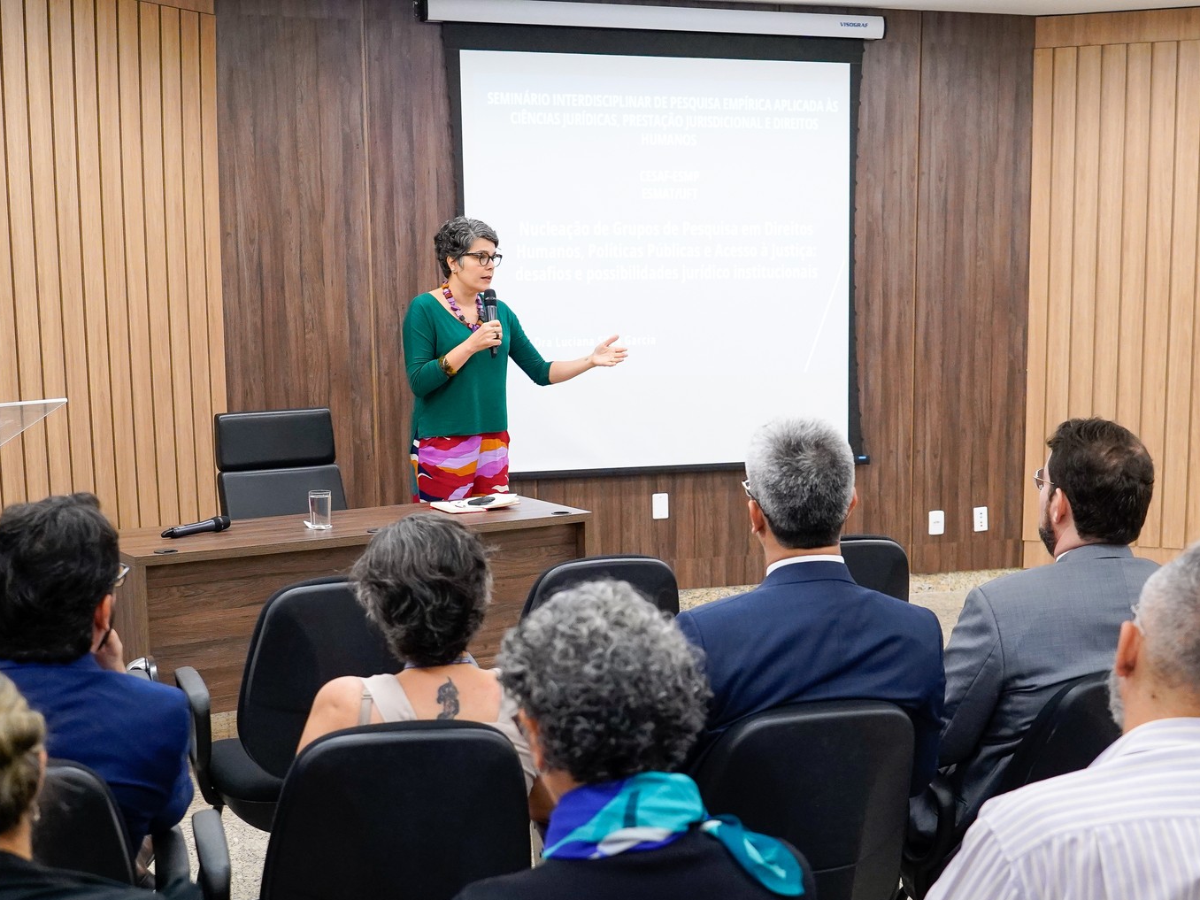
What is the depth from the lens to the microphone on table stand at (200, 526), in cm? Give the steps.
Opposite edges: (163, 537), (231, 520)
Real size across the view: about 22.5 cm
Size in the image = sqrt((231 - 163)^2 + (537 - 520)^2) = 70 px
Focal length: about 1470 px
Depth = focal length * real size / size in the image = 1470 * 22.5 / 70 = 472.5 cm
